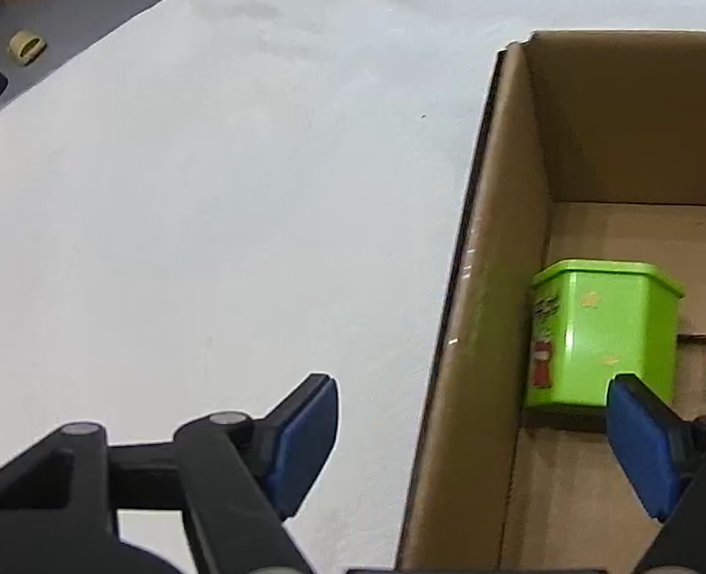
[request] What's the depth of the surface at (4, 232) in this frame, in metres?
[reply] 0.465
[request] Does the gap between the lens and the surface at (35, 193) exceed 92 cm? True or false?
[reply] False.
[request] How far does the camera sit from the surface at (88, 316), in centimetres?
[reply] 37.4
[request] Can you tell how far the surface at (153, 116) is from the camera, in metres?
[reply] 0.471
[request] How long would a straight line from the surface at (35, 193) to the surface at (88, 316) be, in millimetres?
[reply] 160
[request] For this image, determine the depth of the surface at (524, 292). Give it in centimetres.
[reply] 22.9
